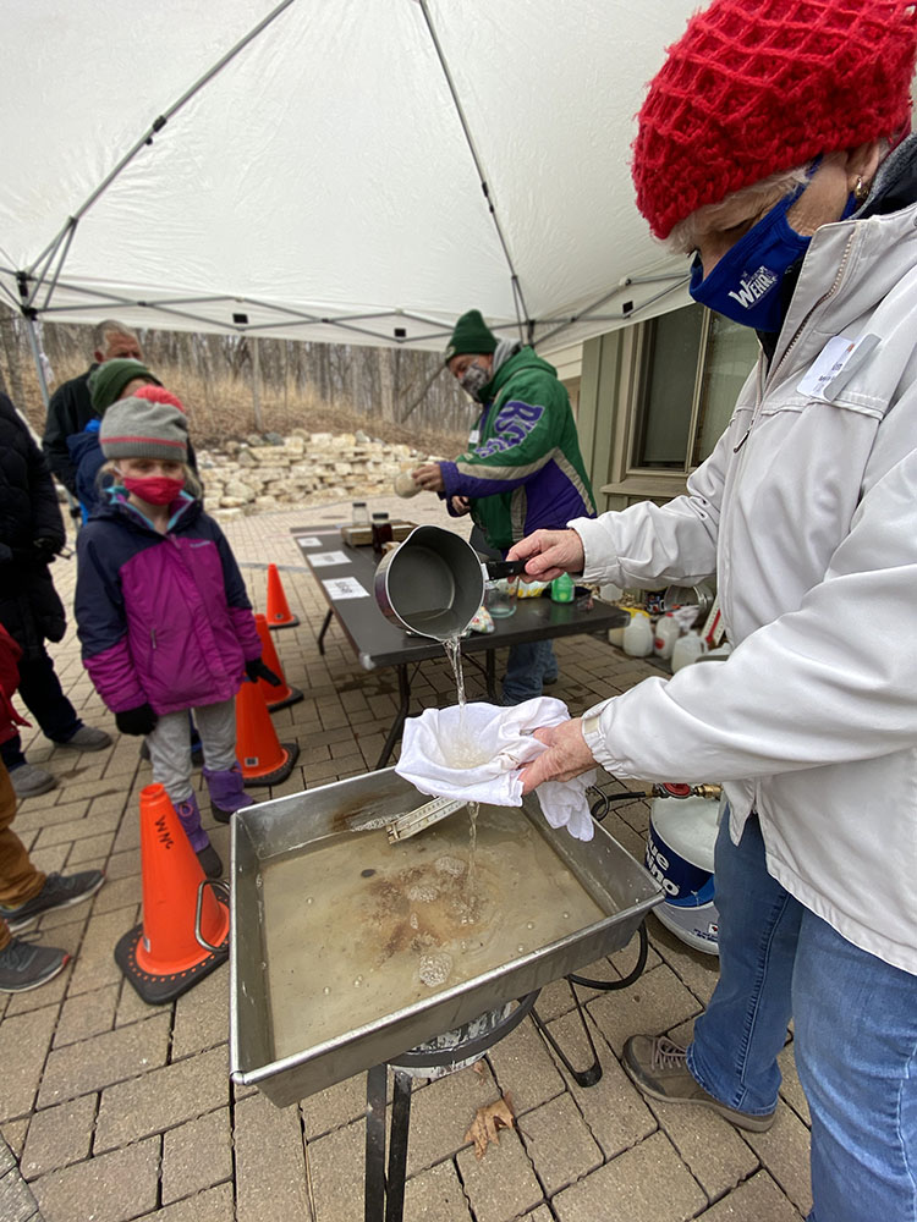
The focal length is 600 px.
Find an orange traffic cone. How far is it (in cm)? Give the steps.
Pixel: (171, 909)
Edges: (164, 787), (174, 997)
Size in pixels = √((174 − 164)² + (997 − 787)²) = 210 px
True size ≈ 39.0 cm
Distance = focal length × true size / size in pixels = 600 × 39.0 / 210 = 111.4 cm
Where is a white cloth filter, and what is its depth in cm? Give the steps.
Pixel: (490, 758)
Edges: (405, 731), (586, 787)
Size in pixels = √((586 − 405)² + (787 − 731)²) = 189 px
True size ≈ 24.6 cm
Distance = focal length × true size / size in pixels = 600 × 24.6 / 189 = 78.1 cm
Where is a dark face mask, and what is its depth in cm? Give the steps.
Pixel: (756, 270)
Edges: (718, 313), (851, 194)
Size in pixels = √((851 − 718)² + (313 − 194)²) = 178 px
True size ≈ 17.6 cm
Distance = focal length × true size / size in pixels = 600 × 17.6 / 178 = 59.3 cm
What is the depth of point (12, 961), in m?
1.124
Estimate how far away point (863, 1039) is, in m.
0.588
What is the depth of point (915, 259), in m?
0.531
